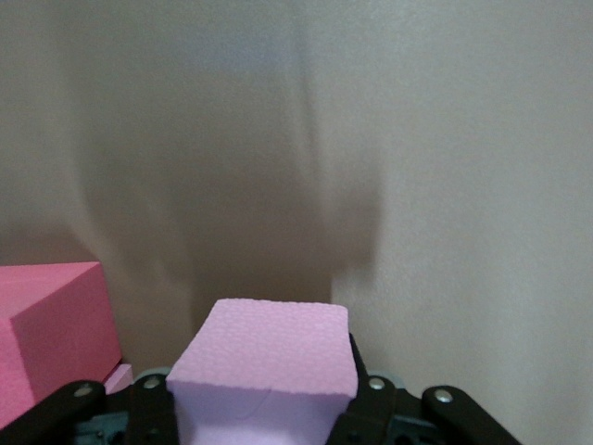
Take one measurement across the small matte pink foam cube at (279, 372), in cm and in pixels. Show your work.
Physical size ≈ 5.7 cm
Opposite edges: (170, 372), (356, 372)
Apparent size = 356 − 170 = 186 px
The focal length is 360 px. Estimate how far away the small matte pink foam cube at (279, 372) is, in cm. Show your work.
Depth = focal length × physical size ÷ apparent size = 360 × 5.7 ÷ 186 = 11.0 cm
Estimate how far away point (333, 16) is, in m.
0.152
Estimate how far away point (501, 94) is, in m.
0.155
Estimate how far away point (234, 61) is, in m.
0.159
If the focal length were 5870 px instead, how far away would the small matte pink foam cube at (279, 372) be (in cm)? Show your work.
Depth = focal length × physical size ÷ apparent size = 5870 × 5.7 ÷ 186 = 179.9 cm
